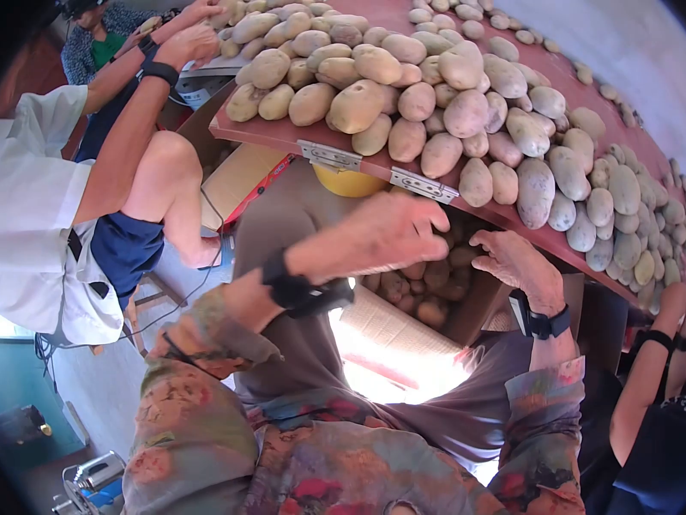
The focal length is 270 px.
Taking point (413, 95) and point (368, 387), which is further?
point (368, 387)

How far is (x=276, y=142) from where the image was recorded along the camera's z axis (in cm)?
39.0

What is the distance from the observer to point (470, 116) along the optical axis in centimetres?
27.5

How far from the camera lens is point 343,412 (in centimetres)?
30.9

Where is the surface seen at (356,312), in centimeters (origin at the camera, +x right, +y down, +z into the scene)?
(2.7, 11.0, 51.9)

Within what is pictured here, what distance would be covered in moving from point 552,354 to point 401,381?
528mm

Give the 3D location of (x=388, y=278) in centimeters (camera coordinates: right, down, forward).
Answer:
(10.8, 4.9, 61.7)

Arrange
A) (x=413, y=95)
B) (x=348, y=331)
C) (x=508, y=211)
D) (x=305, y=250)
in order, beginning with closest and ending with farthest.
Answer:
(x=305, y=250) < (x=413, y=95) < (x=508, y=211) < (x=348, y=331)

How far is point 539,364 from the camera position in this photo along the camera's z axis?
24.1cm

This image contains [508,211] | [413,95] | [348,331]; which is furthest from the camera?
[348,331]

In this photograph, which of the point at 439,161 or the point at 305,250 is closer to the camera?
the point at 305,250

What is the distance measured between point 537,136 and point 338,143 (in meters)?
0.298

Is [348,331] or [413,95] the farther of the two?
[348,331]

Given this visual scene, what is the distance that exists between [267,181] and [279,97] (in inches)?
17.70

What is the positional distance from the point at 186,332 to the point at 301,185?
0.732 meters

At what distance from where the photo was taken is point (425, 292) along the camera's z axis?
664 millimetres

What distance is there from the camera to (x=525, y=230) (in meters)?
0.361

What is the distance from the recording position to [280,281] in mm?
208

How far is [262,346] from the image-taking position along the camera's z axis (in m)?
0.251

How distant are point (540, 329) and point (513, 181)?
21.5cm

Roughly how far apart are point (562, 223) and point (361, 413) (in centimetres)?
41.1

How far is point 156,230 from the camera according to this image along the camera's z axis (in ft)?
1.202

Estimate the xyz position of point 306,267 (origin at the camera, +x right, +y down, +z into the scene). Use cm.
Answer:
(-2.8, 0.7, 20.3)
